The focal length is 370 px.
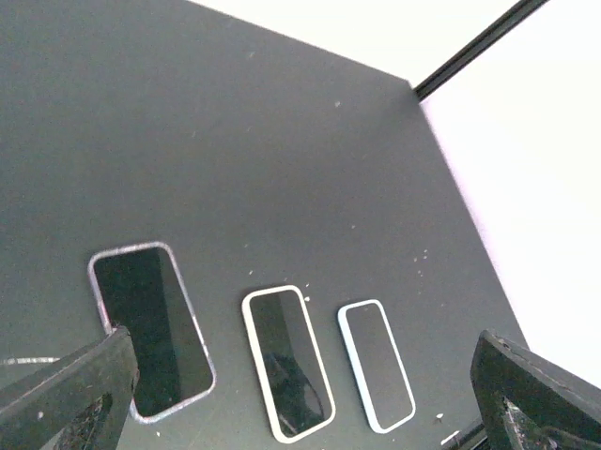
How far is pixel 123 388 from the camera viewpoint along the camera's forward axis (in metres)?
0.090

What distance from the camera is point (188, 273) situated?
1.231ft

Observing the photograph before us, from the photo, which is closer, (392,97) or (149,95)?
(149,95)

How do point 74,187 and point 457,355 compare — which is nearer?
point 74,187

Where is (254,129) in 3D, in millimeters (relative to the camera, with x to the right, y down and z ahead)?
(-66, -137, 514)

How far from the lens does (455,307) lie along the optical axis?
24.71 inches

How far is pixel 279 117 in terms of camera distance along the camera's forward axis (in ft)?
1.823

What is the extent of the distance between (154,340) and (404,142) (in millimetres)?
611

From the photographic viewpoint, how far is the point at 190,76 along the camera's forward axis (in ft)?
1.594

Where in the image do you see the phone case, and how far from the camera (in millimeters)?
(132,249), 351 millimeters

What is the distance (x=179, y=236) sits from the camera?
386mm

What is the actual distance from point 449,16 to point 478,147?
0.288 m

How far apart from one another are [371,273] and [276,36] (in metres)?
0.438

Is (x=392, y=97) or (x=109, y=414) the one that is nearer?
(x=109, y=414)

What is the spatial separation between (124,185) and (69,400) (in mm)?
341

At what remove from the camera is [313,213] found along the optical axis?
20.29 inches

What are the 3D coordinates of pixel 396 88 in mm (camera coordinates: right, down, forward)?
(215, -316, 834)

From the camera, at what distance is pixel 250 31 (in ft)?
1.972
